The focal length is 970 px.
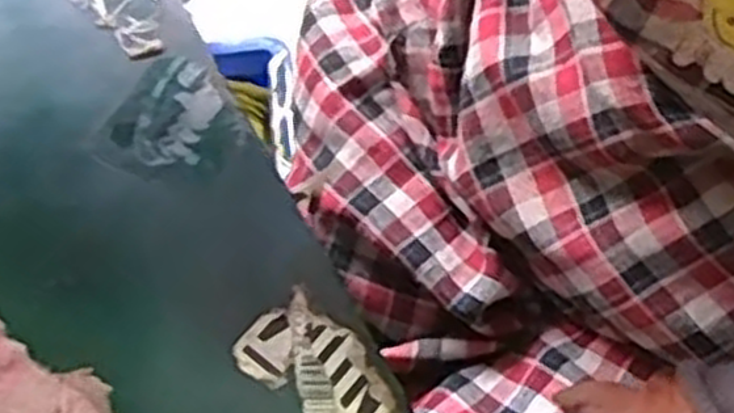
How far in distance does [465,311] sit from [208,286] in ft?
0.48

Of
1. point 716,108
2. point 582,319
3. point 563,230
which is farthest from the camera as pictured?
point 582,319

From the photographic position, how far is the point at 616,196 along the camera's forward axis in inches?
12.39

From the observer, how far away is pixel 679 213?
294mm

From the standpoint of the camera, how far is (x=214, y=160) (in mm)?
243

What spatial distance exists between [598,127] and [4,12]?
0.17 meters

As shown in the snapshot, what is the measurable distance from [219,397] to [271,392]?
0.036 feet

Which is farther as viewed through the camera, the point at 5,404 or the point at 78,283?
the point at 78,283

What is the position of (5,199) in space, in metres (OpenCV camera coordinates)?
(-0.085, -0.001, 0.247)

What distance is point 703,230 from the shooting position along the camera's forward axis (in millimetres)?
290

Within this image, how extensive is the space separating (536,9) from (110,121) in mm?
144

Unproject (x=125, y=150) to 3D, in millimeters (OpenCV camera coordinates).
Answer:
(-58, -14, 249)

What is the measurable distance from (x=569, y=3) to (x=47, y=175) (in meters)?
0.16

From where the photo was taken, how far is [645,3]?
20.0cm

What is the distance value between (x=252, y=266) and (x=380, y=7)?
0.19 metres

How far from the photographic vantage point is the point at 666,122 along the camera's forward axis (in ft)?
0.91

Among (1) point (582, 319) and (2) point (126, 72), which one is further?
(1) point (582, 319)

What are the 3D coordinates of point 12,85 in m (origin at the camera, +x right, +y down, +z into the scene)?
(-0.088, -0.030, 0.262)

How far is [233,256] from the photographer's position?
0.760 feet

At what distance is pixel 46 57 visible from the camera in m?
0.27

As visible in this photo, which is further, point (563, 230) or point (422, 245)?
point (422, 245)

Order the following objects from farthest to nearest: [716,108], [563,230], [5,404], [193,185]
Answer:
[563,230] > [193,185] > [716,108] > [5,404]

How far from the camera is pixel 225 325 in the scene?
22.4cm
